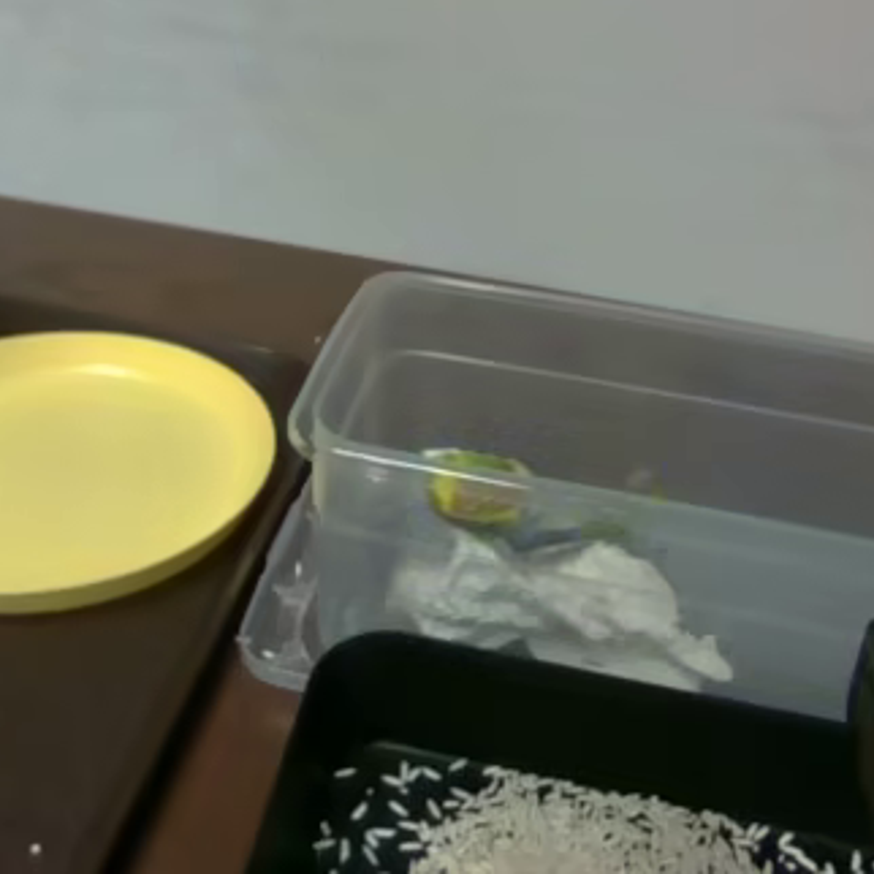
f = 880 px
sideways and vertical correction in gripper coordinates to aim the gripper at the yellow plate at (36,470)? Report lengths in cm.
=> left by 15.8 / down by 12.1
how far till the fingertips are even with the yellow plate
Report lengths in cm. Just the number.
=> 25.6
